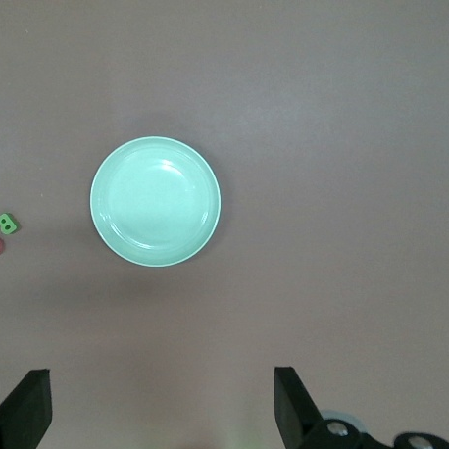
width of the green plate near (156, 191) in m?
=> 0.196
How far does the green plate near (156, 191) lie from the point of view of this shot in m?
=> 0.595
